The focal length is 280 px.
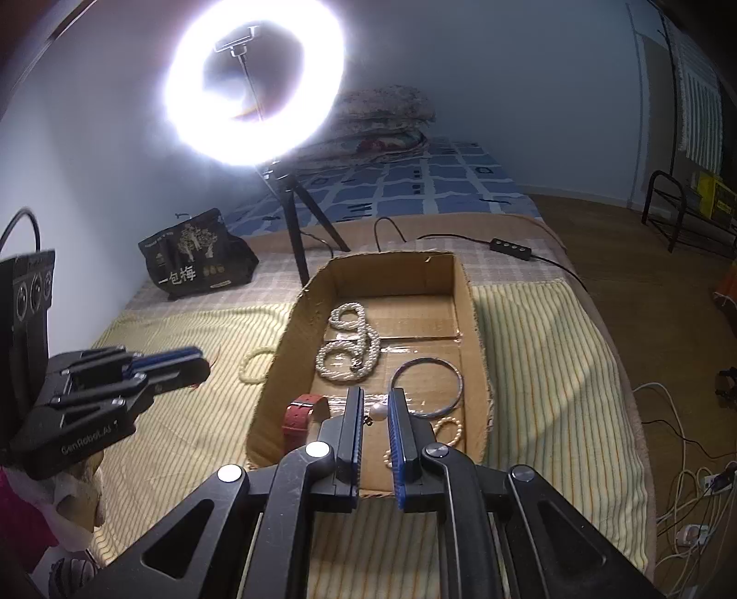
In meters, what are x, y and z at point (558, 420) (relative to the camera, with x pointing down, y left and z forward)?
(0.092, -0.173, 0.207)

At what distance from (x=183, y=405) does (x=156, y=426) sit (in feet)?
0.18

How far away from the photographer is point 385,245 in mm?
481

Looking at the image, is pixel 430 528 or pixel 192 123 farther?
pixel 192 123

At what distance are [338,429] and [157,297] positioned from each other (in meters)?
0.66

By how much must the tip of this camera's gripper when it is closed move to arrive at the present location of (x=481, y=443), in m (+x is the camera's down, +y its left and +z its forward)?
(0.047, -0.074, 0.039)

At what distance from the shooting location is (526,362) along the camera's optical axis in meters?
0.26

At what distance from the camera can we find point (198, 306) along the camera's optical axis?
459 mm

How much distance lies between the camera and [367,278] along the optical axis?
360 mm

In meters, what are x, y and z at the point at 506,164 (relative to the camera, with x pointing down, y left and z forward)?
(-0.901, -0.791, 1.323)

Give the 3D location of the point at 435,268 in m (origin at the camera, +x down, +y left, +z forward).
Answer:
(-0.063, -0.079, 0.335)

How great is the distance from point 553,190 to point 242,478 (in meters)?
1.92

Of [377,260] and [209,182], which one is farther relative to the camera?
[209,182]

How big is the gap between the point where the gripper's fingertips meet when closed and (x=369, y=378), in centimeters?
15.8

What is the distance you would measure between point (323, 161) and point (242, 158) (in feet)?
2.64

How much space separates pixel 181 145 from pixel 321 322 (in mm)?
872

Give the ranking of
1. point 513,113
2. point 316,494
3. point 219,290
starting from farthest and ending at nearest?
point 513,113
point 219,290
point 316,494

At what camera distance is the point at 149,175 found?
560mm

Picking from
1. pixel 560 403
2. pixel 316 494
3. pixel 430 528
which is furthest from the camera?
pixel 560 403

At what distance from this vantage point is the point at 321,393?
0.925 ft

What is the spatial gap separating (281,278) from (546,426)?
0.44m

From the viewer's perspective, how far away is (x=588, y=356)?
0.24 meters

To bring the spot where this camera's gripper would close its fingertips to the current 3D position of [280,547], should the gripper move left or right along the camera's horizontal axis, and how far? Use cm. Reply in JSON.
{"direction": "left", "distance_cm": 2.0}

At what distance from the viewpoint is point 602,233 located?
1.02m

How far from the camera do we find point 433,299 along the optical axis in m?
0.35

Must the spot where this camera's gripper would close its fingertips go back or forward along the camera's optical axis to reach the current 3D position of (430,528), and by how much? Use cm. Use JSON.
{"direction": "forward", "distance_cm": 4.3}

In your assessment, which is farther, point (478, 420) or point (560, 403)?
point (560, 403)
